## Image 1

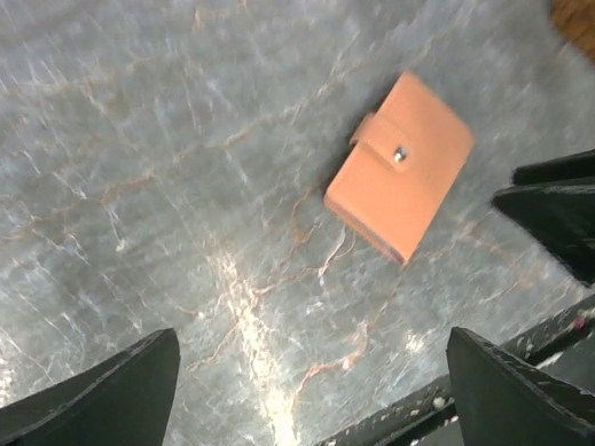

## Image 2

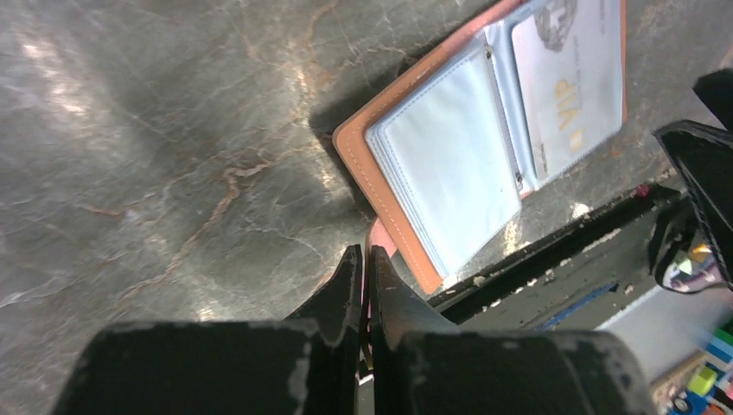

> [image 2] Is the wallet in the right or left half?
right
